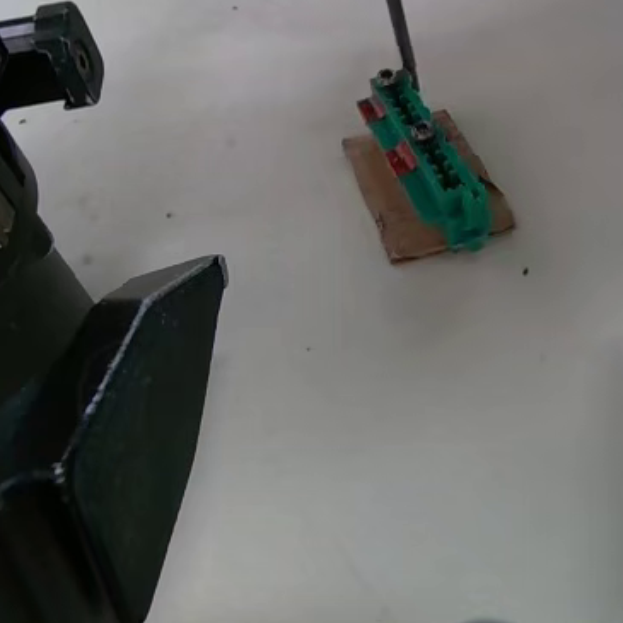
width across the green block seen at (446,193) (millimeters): 13
